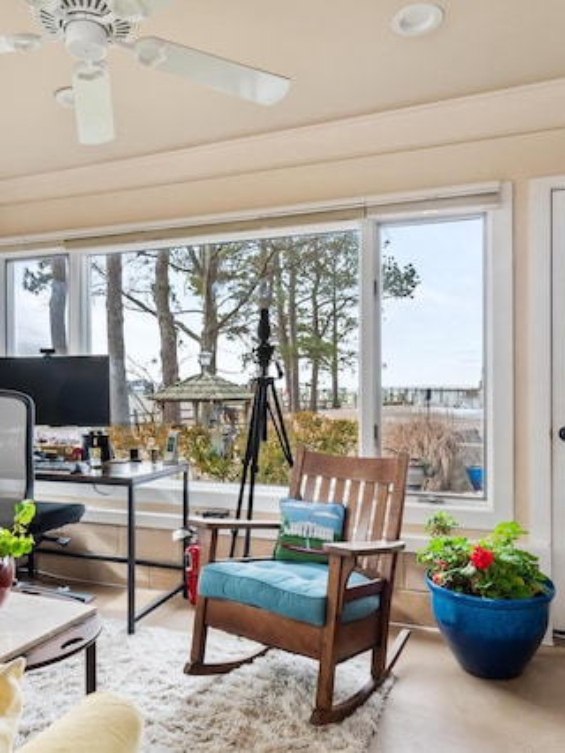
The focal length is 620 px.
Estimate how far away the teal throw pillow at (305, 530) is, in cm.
255.7
